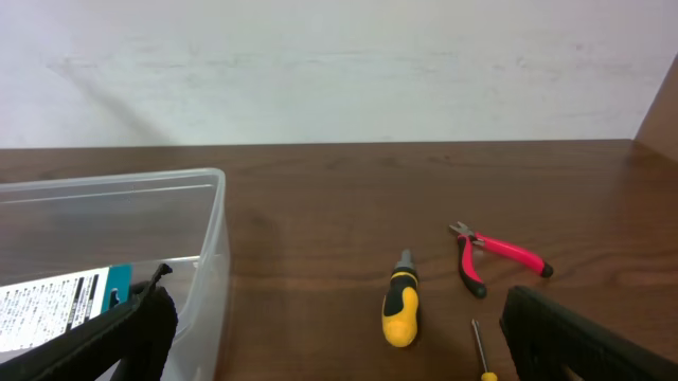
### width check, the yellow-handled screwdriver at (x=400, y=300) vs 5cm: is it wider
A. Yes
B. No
B. No

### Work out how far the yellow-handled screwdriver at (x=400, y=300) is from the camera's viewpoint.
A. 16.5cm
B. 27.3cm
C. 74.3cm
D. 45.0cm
B. 27.3cm

